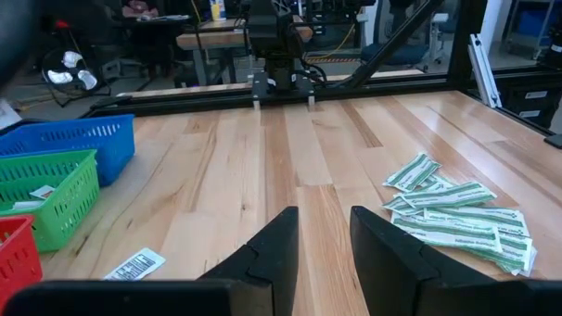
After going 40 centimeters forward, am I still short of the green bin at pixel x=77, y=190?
no
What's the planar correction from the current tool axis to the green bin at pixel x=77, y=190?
23.1 centimeters to the left, 6.5 centimeters down
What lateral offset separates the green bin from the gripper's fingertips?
23.1 centimeters to the left
